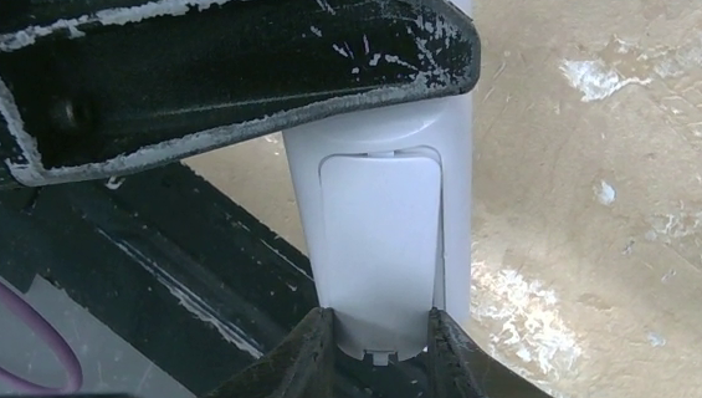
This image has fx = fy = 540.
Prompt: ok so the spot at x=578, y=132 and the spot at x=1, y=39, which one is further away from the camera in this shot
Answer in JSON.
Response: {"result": "spot at x=578, y=132"}

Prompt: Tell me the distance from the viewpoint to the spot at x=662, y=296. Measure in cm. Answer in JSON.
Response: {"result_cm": 22}

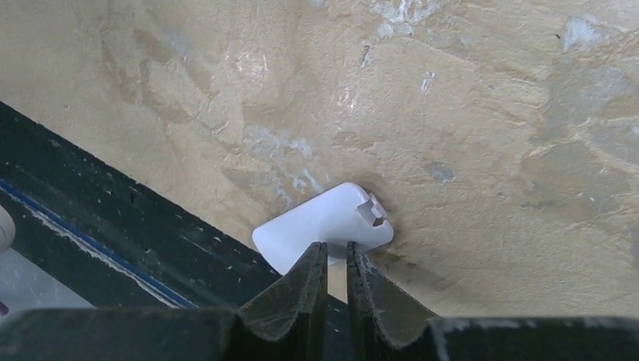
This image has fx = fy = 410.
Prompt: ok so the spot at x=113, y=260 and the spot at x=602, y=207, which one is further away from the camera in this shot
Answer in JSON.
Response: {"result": "spot at x=113, y=260"}

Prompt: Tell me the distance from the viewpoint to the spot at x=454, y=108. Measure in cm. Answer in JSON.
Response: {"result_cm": 12}

